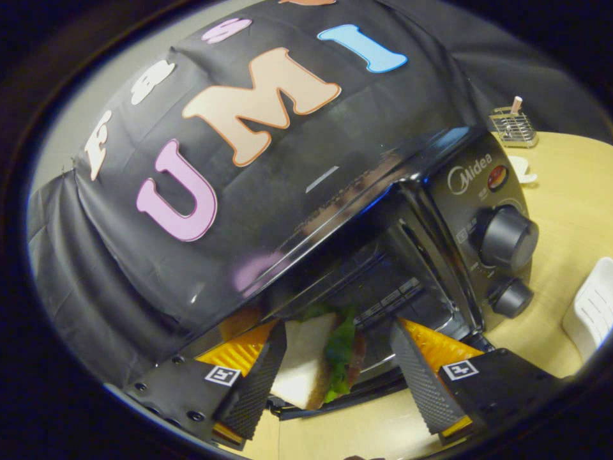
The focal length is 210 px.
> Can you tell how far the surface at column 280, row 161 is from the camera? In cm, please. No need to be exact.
The camera is 51 cm from the surface at column 280, row 161.
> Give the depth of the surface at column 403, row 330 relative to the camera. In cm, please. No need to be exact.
It's roughly 11 cm from the lens.
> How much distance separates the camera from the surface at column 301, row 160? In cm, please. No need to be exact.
That's 50 cm.
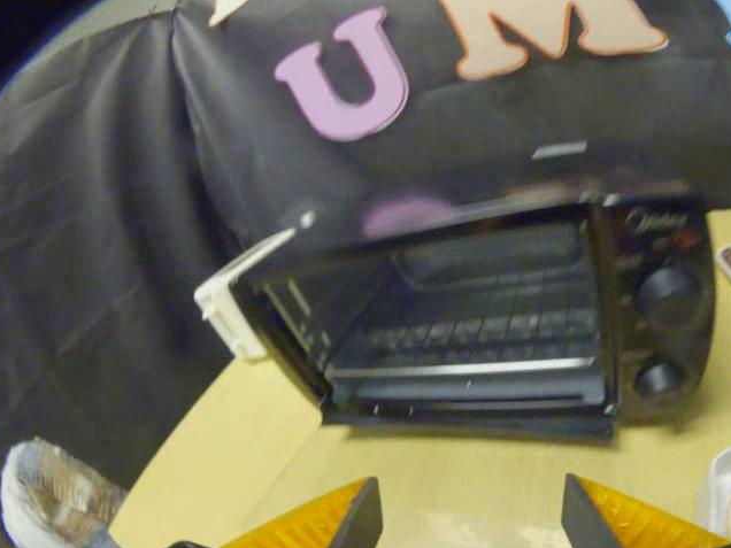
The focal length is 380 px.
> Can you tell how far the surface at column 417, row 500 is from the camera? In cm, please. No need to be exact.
The camera is 26 cm from the surface at column 417, row 500.
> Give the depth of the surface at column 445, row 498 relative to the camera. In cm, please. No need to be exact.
It's roughly 25 cm from the lens.
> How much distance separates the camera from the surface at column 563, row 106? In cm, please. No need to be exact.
That's 50 cm.
